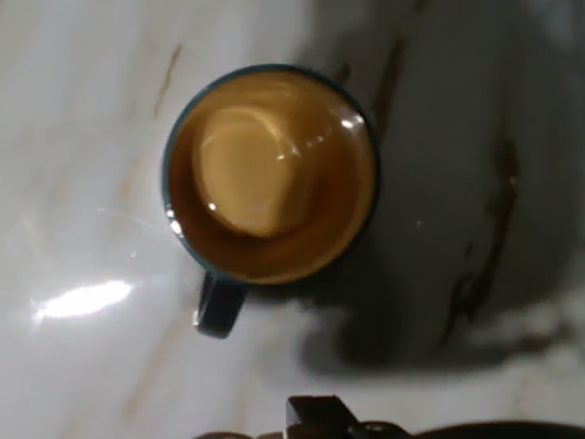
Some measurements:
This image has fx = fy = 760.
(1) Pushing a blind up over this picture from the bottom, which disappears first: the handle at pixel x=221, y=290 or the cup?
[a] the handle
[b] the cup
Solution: [a] the handle
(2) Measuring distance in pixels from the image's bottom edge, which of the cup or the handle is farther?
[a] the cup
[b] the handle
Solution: [a] the cup
